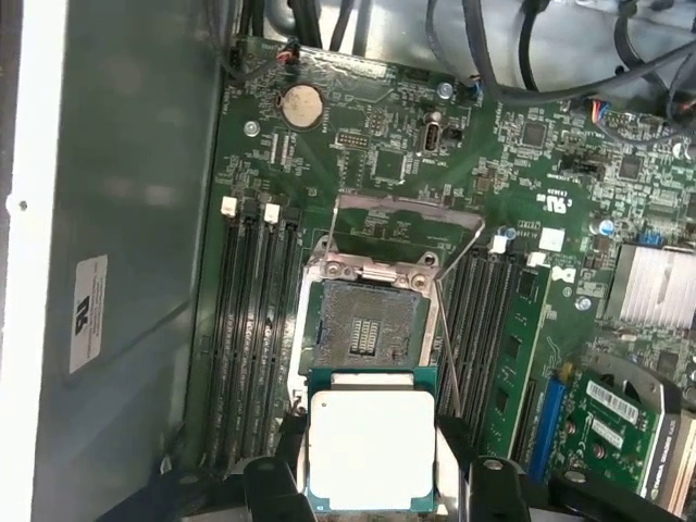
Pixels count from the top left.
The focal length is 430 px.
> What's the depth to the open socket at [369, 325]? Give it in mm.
around 236mm
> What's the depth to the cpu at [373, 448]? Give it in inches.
around 5.8in
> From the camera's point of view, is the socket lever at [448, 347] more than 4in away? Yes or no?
yes
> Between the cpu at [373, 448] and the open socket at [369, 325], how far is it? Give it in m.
around 0.093m
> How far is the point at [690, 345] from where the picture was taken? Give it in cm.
around 25.5cm
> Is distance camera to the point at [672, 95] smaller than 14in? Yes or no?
yes
